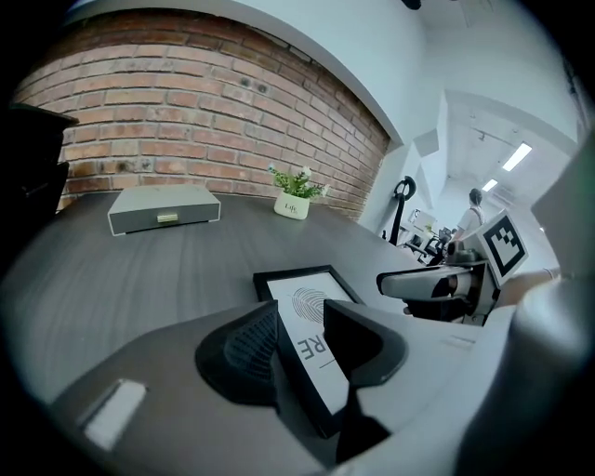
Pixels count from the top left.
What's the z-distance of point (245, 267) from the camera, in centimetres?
Depth: 21.6 cm.

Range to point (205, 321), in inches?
2.5 in, roughly.

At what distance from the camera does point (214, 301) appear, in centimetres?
The depth is 14.6 cm.

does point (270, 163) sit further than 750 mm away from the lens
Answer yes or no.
no

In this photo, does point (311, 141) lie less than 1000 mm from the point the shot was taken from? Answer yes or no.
yes

